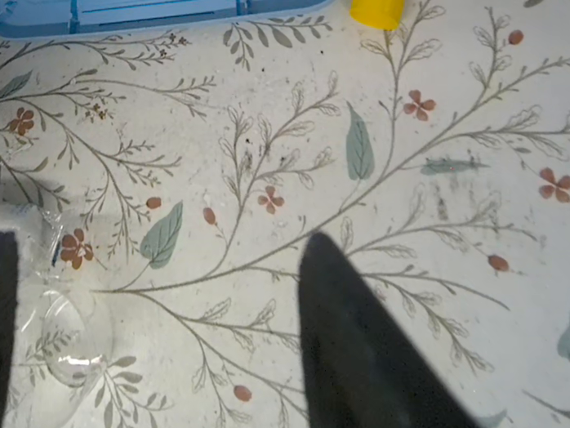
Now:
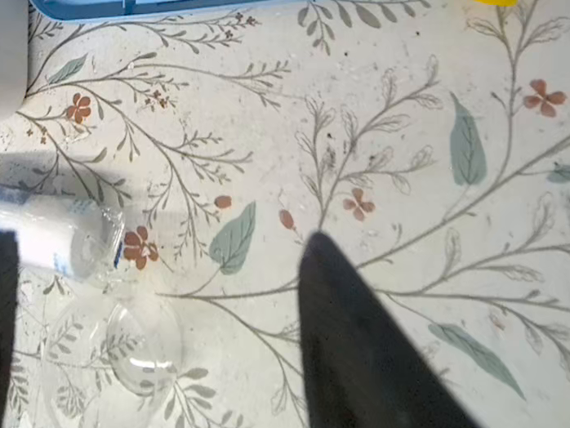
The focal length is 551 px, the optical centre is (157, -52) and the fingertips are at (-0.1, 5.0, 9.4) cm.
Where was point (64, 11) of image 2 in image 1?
[11, 31]
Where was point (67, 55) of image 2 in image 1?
[13, 71]
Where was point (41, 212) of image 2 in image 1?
out of view
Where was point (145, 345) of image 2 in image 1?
[78, 339]
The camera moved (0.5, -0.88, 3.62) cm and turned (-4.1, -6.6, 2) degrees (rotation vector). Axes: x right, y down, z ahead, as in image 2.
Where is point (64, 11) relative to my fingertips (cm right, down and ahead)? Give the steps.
In image 1: (11, 31)
Lens distortion: small, but non-square pixels can throw off triangulation
Estimated depth ≈ 32.7 cm
Right of the camera ≈ -5.6 cm
Down from the camera ≈ 3.5 cm
From the fingertips = (right, down, depth) - fingertips = (-5.6, 3.5, 32.7) - (-0.1, 5.0, 9.4) = (-5.5, -1.5, 23.3) cm
Between the fingers? no
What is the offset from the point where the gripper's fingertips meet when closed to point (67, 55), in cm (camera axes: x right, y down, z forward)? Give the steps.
In image 1: (13, 71)
Lens distortion: small, but non-square pixels can throw off triangulation
Estimated depth ≈ 32.8 cm
Right of the camera ≈ -5.4 cm
Down from the camera ≈ 5.9 cm
From the fingertips = (right, down, depth) - fingertips = (-5.4, 5.9, 32.8) - (-0.1, 5.0, 9.4) = (-5.3, 0.9, 23.4) cm
Between the fingers? no
